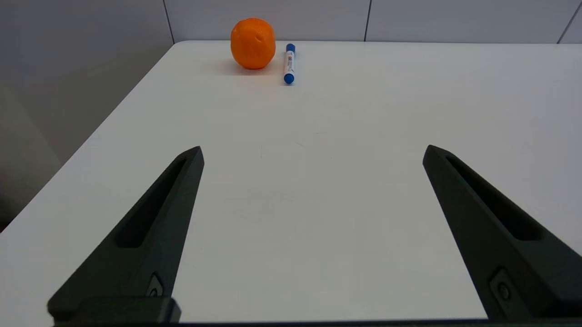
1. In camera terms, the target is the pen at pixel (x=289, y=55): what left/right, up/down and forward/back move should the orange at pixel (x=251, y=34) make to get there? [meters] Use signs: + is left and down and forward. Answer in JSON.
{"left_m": -0.058, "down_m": 0.009, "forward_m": 0.059}
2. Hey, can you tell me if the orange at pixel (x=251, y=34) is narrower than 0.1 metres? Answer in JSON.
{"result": true}
